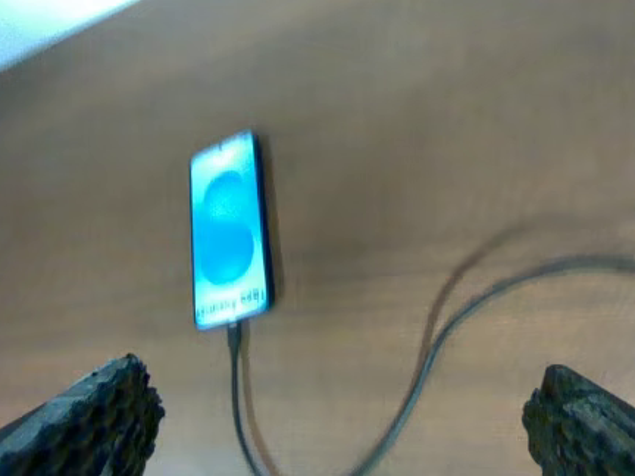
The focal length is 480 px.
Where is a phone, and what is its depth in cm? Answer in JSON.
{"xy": [231, 268], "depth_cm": 37.7}
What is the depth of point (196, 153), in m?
0.451
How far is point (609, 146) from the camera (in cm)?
28.7
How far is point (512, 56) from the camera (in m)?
0.333
